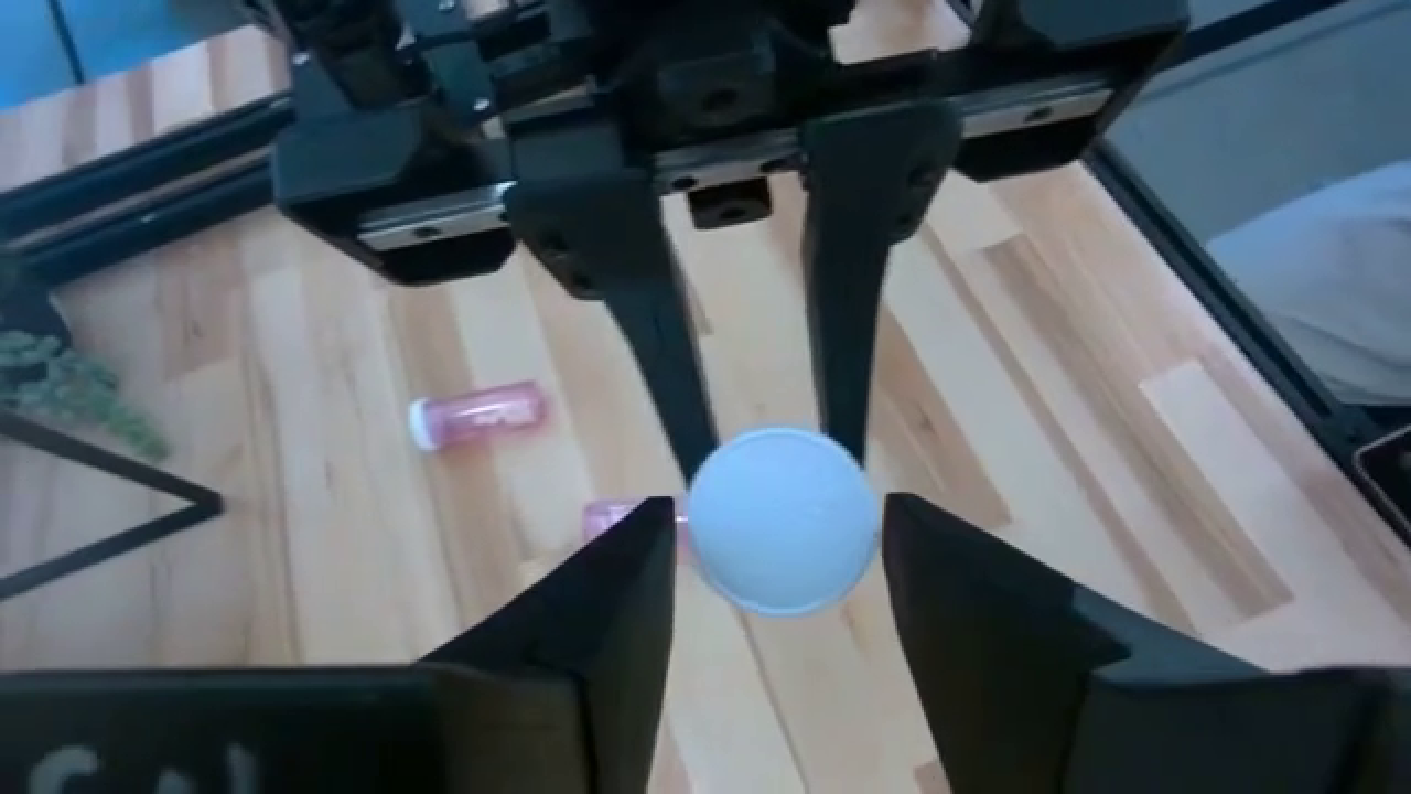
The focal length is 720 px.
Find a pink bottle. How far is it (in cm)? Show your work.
Position in the image: (453, 420)
Endpoints: (411, 428), (546, 404)
Size in pixels = √((546 - 411)² + (428 - 404)²) = 137 px
True size ≈ 6.7 cm
Depth = focal length · true size / size in pixels = 720 · 6.7 / 137 = 35.2 cm
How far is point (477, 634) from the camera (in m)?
0.065
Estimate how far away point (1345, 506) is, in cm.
31.1
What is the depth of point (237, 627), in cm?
34.5
